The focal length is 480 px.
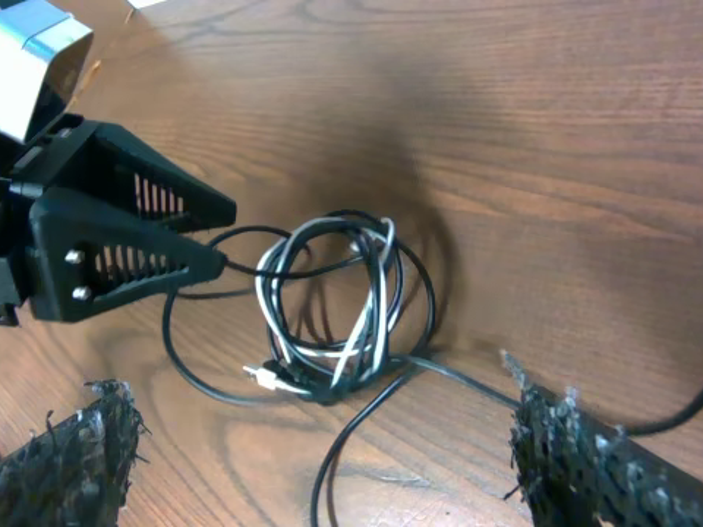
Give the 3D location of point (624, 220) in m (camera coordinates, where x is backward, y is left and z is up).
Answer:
(-0.297, -0.163, 0.026)

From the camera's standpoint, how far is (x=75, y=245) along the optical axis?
19.0 centimetres

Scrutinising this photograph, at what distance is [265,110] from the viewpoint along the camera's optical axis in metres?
0.53

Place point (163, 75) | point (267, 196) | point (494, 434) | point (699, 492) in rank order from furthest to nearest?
point (163, 75)
point (267, 196)
point (494, 434)
point (699, 492)

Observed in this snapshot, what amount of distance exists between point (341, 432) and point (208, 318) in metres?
0.18

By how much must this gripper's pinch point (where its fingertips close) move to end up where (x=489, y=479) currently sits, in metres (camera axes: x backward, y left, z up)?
(-0.177, -0.084, -0.086)

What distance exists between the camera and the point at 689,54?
0.32m

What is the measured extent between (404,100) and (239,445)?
0.32m

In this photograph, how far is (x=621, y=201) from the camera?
0.30 m

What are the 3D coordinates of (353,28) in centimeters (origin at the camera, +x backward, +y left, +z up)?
(-51.8, -0.2, 25.7)

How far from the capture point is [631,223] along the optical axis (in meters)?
0.29

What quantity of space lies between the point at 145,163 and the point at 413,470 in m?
0.23

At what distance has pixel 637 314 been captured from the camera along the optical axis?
10.73 inches

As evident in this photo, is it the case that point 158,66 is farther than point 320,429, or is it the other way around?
point 158,66

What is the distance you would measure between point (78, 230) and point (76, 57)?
7.1cm

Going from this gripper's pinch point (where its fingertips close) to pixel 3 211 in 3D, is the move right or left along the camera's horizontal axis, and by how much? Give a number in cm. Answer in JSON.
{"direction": "left", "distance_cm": 13.4}

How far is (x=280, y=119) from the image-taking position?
0.51m

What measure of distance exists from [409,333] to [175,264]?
17.5cm

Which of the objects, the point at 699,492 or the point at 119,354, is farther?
the point at 119,354

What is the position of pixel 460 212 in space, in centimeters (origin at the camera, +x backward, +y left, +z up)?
(-35.4, -7.9, 3.7)

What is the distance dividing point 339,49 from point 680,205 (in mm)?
365

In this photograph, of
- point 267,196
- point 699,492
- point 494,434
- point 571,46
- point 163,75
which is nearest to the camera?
point 699,492

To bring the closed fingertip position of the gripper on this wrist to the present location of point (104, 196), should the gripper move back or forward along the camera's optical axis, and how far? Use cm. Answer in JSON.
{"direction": "forward", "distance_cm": 14.7}

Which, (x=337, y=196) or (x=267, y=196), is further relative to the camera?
(x=267, y=196)

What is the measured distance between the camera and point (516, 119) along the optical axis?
0.37 metres

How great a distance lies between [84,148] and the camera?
0.22 meters

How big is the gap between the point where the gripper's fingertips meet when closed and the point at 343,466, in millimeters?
241
